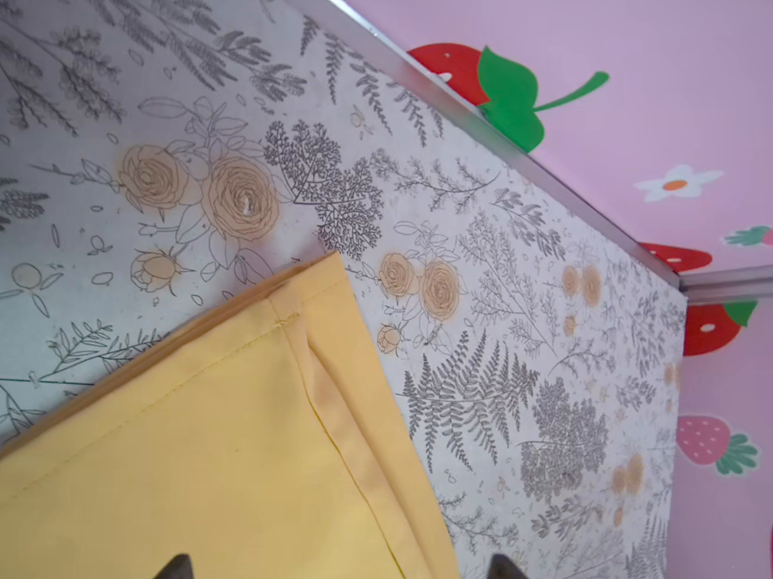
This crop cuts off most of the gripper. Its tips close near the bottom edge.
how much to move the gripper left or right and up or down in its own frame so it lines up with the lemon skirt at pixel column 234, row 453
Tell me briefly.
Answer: Go 5.2 cm left and 4.4 cm down.
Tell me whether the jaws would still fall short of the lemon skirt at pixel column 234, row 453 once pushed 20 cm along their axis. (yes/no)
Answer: no
